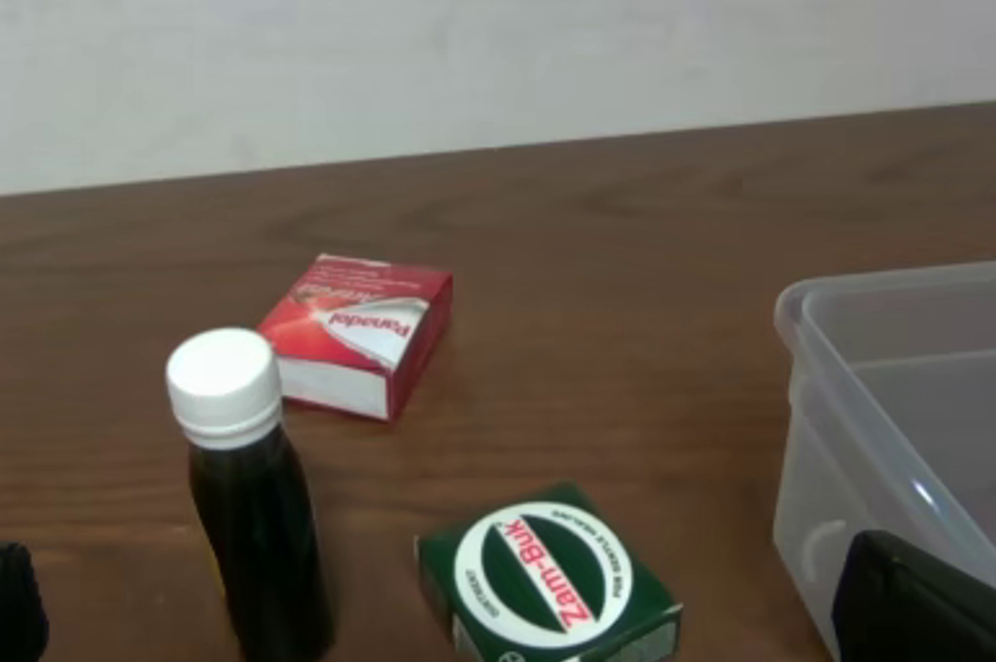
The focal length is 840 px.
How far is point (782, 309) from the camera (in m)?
0.252
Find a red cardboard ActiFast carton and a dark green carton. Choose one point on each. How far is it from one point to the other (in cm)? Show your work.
Red cardboard ActiFast carton: at (355, 321), depth ~ 37.7 cm
Dark green carton: at (557, 614), depth ~ 25.0 cm
Offset in the image plane ~ 10.7 cm
Depth offset = 37.7 - 25.0 = 12.7 cm
Distance = sqrt(offset in the image plane**2 + depth offset**2) = sqrt(10.7**2 + 12.7**2) = 16.6 cm
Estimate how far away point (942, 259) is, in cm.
45.1
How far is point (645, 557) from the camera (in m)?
0.298
